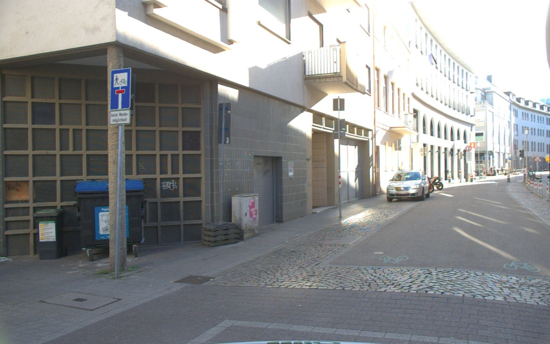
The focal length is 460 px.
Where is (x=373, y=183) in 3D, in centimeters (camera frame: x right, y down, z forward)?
(530, 76, 2603)

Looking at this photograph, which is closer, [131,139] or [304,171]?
[131,139]

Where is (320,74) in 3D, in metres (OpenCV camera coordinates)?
(1.36, -2.99, 15.39)

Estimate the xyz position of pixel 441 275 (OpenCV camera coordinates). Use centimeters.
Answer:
(230, 144, 658)

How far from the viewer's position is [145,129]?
10.1m

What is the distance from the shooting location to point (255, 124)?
1240 centimetres

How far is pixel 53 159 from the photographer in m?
9.48

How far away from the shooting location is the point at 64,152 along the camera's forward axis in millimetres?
9493

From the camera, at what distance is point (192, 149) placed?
1050cm

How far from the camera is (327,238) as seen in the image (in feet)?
36.5

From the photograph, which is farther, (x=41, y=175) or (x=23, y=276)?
(x=41, y=175)

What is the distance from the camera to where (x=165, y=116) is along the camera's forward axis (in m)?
10.3

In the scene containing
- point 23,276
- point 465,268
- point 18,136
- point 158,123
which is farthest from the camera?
point 158,123

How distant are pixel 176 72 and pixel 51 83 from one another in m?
2.51

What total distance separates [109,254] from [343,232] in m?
5.69

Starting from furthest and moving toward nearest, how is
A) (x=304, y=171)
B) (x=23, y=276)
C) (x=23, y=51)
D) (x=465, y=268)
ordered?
(x=304, y=171) > (x=23, y=51) > (x=23, y=276) > (x=465, y=268)

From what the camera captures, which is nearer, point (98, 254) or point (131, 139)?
point (98, 254)

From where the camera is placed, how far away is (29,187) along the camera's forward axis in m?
9.37

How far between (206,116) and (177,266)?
3676 millimetres

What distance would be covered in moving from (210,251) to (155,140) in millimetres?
2708

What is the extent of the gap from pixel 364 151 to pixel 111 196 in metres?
18.5

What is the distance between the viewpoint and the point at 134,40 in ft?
26.0

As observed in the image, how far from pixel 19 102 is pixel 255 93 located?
562 centimetres
